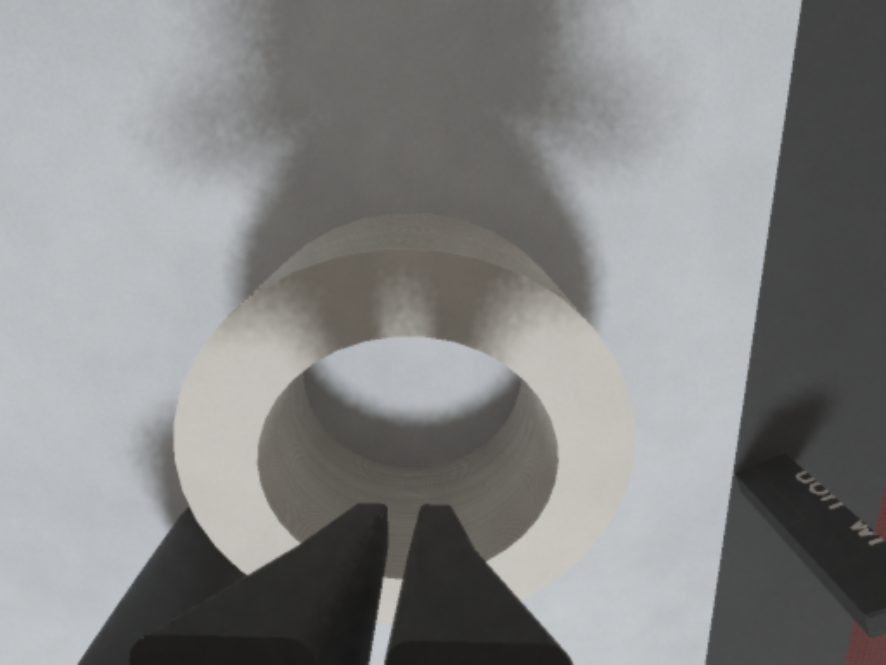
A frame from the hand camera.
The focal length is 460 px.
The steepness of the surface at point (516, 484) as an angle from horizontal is 90 degrees.
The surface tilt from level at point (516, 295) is 0 degrees.
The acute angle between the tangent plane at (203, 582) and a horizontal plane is 88 degrees.
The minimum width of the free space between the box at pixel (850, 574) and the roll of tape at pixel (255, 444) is 7.8 cm.
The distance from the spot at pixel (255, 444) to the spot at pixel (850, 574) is 17.7 cm.
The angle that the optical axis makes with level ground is 67 degrees.
